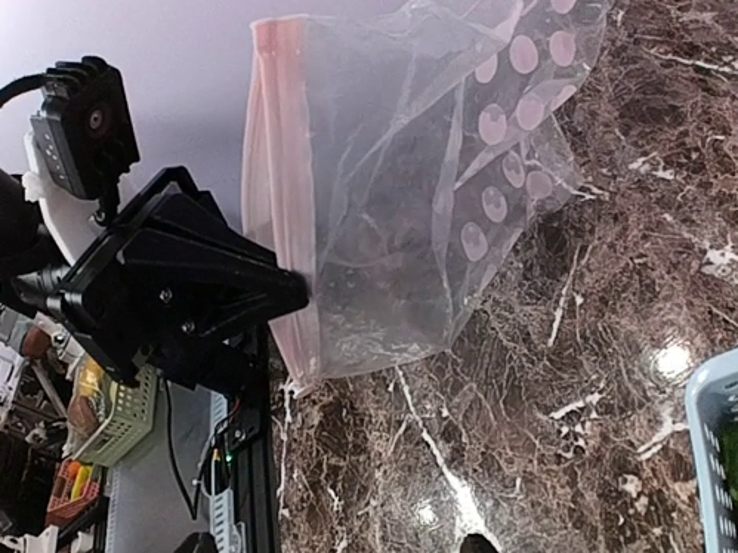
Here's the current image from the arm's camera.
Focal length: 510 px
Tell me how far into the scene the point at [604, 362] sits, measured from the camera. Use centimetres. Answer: Depth: 32.1 centimetres.
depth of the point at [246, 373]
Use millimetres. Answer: The camera is 619 millimetres from the point at [246, 373].
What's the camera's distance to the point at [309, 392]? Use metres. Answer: Roughly 0.538 metres.
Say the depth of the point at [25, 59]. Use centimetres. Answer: 49.4 centimetres or so.
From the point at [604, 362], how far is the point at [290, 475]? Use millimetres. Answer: Somewhere around 331 millimetres.
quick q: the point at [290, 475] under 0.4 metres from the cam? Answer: Nope.
